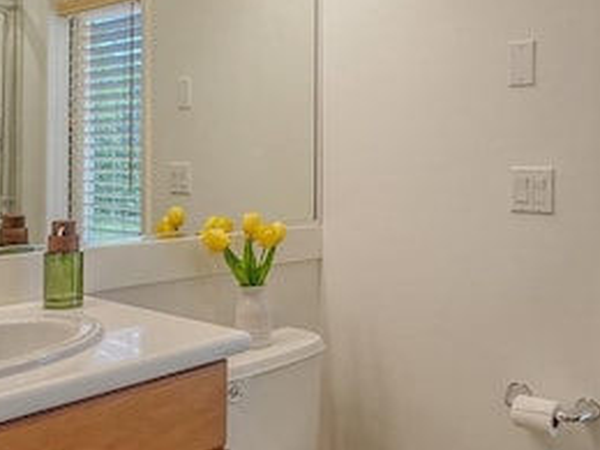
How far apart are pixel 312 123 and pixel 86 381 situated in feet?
3.93

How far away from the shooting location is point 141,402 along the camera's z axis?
3.55 ft

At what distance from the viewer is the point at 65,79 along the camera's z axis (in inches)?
62.4

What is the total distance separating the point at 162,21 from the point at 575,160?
1065mm

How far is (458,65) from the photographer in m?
1.70

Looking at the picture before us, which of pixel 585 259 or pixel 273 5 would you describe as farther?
pixel 273 5

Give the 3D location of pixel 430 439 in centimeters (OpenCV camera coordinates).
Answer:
(35, 57, 185)

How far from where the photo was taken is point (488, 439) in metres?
1.73

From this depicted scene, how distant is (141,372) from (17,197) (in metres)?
0.62

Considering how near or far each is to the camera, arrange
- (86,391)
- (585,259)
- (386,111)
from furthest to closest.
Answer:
(386,111), (585,259), (86,391)

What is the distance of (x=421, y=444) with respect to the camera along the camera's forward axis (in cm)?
188

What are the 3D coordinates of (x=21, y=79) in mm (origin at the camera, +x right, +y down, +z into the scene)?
(-561, -304, 1496)

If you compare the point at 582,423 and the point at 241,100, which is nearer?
the point at 582,423

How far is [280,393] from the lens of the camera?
1671mm

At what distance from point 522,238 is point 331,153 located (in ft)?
2.14

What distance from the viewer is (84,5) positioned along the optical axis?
160cm

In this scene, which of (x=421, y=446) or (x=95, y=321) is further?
(x=421, y=446)

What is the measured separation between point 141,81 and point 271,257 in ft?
1.74

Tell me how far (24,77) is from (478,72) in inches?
40.2

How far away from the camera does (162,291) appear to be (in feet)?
5.65

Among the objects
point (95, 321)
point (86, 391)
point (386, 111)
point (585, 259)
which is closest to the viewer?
point (86, 391)

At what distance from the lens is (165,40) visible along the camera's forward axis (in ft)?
5.79

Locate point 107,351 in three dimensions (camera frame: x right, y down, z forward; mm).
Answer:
(-280, 186, 1105)
